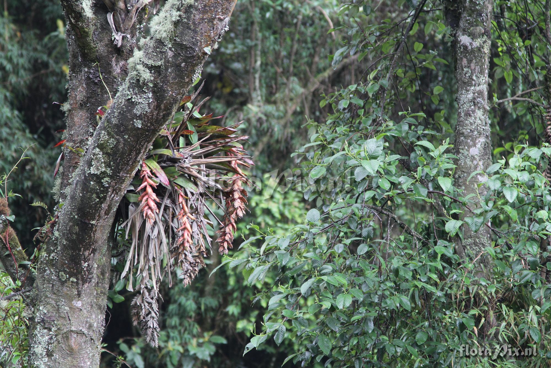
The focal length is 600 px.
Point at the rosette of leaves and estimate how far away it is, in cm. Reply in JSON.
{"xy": [179, 205], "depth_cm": 227.4}
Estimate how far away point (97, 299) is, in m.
2.137
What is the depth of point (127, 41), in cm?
227.8
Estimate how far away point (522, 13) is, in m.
3.206
